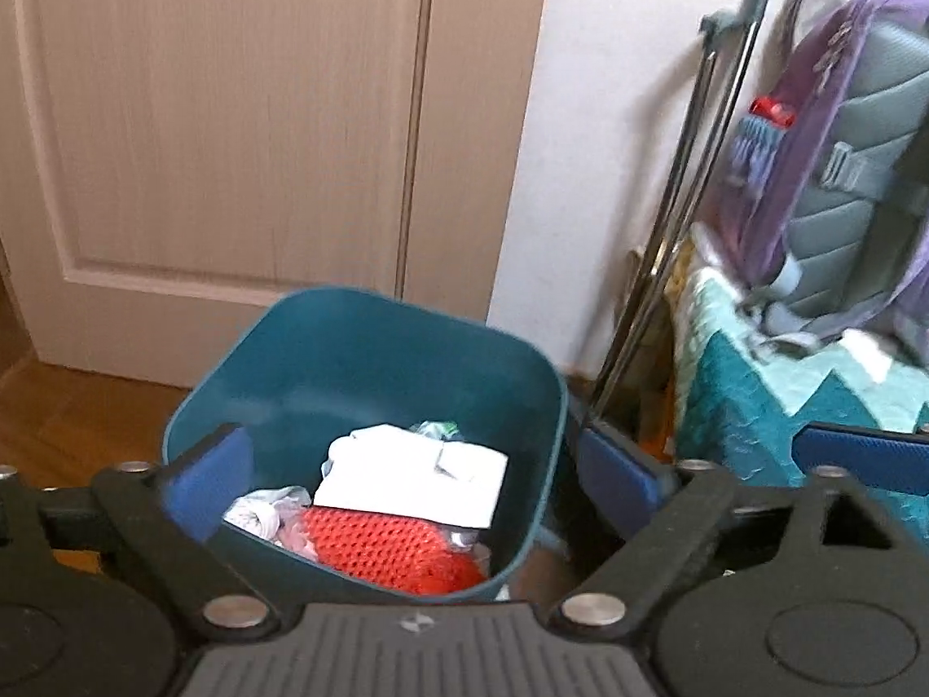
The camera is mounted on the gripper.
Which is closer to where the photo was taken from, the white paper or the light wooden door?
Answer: the white paper
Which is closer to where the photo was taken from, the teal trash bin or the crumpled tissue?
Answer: the crumpled tissue
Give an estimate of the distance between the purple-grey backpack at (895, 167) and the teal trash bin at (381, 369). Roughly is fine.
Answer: 554 millimeters
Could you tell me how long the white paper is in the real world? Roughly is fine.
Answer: 132 millimeters
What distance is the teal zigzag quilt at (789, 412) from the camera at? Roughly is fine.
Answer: 510 millimeters
